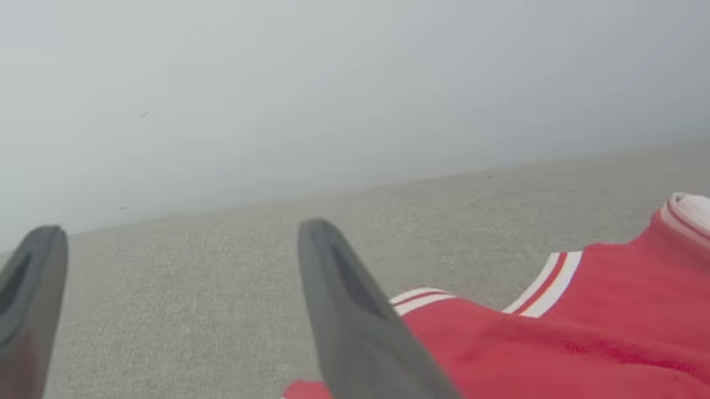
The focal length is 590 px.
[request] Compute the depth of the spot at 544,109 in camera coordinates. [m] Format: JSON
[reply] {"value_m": 0.644}
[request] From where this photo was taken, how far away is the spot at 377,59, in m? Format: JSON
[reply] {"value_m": 0.599}
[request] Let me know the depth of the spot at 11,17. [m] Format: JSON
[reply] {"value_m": 0.532}
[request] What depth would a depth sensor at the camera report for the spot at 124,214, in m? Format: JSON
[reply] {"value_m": 0.661}
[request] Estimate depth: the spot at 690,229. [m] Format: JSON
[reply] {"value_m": 0.351}
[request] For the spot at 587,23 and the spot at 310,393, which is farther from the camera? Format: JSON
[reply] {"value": "spot at 587,23"}
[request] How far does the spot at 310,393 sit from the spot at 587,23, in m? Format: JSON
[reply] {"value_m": 0.477}
